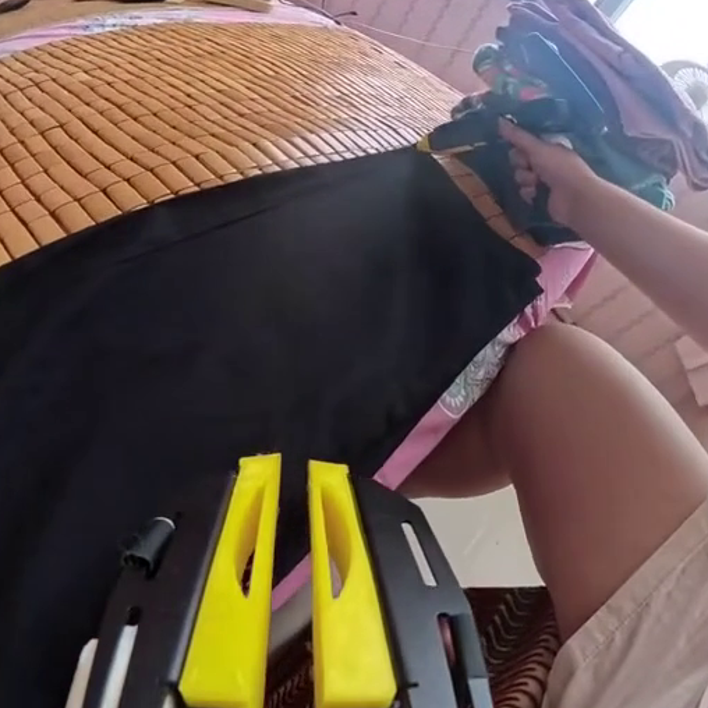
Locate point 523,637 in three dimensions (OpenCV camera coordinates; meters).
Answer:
(0.155, 0.227, 0.259)

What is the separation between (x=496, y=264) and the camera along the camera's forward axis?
44.0cm

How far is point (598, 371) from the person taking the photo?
1.054 feet

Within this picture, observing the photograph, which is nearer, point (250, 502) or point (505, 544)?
point (250, 502)

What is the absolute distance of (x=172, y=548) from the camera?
73 mm

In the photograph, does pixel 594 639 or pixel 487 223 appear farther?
pixel 487 223

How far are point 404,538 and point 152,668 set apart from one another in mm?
63

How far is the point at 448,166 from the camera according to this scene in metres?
0.558

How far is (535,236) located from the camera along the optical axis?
53.2cm

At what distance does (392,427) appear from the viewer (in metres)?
0.256

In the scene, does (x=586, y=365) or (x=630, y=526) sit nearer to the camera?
(x=630, y=526)

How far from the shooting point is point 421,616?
65 mm

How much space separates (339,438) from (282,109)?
465 mm

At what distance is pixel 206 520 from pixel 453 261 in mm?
376

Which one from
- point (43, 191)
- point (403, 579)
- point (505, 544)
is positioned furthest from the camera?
point (505, 544)

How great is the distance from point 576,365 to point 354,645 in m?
0.353

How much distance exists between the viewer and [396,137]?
0.551m

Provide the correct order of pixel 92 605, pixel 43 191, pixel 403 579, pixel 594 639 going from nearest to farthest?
pixel 403 579, pixel 92 605, pixel 594 639, pixel 43 191

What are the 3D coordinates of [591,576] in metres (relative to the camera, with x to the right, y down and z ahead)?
(0.181, 0.147, 0.228)

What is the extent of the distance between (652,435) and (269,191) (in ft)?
1.225

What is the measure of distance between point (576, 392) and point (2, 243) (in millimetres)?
489

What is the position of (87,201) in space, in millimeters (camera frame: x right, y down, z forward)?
(-213, -142, 275)

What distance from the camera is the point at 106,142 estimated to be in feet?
1.083
